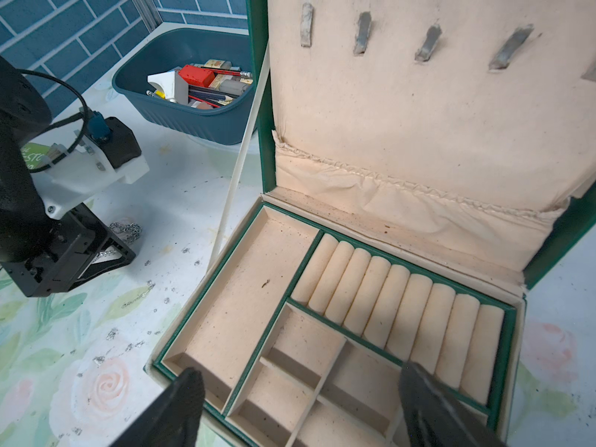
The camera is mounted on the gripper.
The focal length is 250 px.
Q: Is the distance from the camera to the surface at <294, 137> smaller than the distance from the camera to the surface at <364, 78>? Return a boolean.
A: False
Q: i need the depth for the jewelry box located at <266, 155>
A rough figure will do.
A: 24 cm
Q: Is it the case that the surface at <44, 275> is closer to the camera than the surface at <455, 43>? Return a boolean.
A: False
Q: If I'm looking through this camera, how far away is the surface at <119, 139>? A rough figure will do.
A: 21 cm
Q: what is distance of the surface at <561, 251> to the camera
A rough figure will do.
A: 16 cm
